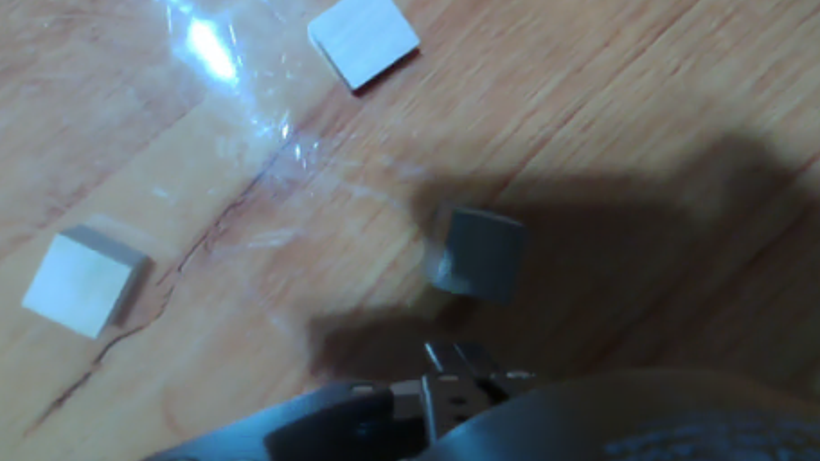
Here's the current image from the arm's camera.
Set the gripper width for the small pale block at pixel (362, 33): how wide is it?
30 millimetres
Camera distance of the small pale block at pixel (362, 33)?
291 millimetres
